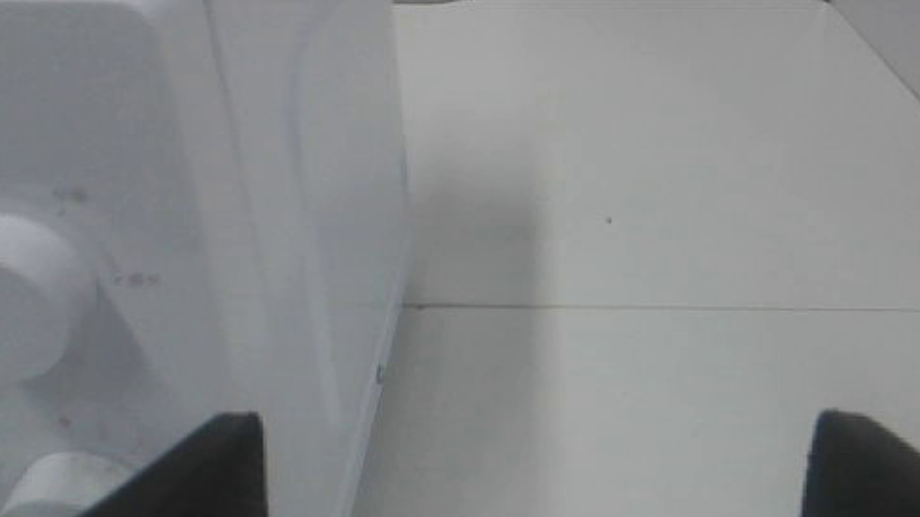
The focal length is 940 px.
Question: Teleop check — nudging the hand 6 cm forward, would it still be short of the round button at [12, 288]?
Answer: yes

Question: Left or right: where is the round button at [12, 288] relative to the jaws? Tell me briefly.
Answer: Hmm, left.

